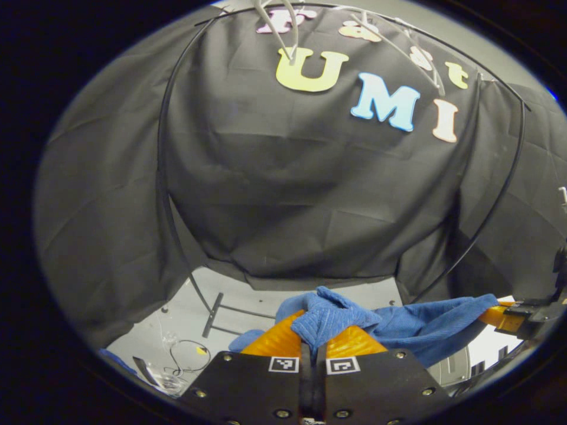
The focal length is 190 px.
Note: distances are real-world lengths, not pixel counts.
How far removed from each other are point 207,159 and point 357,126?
67.4 cm

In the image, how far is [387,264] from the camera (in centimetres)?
103.5

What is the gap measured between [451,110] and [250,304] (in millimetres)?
1648

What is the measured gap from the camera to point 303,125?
68.2 cm

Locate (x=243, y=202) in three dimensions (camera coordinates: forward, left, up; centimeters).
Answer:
(88.4, 19.4, 5.3)

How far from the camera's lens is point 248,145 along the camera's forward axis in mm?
740

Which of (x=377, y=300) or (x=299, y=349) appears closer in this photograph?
(x=299, y=349)

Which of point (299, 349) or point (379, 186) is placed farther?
point (379, 186)

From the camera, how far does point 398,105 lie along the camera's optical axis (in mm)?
603

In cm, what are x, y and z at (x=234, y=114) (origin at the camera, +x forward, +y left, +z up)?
(67.7, 22.2, 46.5)

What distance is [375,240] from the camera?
922mm

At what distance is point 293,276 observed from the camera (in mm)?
1107

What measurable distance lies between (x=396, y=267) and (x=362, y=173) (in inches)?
31.40

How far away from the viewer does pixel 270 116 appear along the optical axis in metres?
0.67

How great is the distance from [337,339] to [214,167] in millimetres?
854

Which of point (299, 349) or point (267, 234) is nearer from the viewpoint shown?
point (299, 349)

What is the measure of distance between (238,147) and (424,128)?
0.86 metres

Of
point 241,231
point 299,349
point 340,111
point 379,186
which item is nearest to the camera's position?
point 299,349

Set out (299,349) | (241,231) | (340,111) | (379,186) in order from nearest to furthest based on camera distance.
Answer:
(299,349)
(340,111)
(379,186)
(241,231)

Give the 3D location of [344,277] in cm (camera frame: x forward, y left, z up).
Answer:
(111.0, -38.6, -48.5)

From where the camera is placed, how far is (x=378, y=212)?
86.0 cm

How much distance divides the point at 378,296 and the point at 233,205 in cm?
107.9

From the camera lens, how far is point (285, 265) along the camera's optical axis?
1040mm
